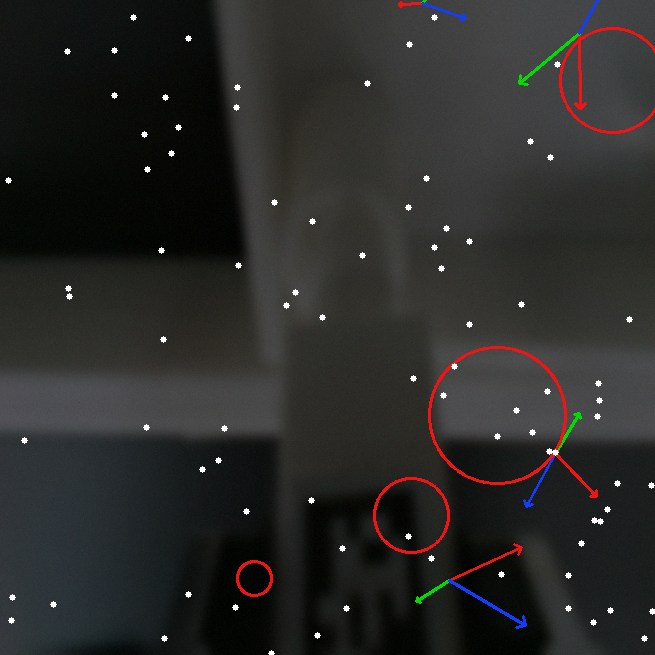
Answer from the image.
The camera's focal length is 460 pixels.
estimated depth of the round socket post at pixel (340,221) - 10.6 cm
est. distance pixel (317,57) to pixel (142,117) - 5.5 cm
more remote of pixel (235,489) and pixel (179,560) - Pixel (179,560)
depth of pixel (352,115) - 12.4 cm
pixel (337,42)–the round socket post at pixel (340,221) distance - 3.5 cm
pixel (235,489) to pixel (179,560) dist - 6.9 cm
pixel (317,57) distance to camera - 12.7 cm
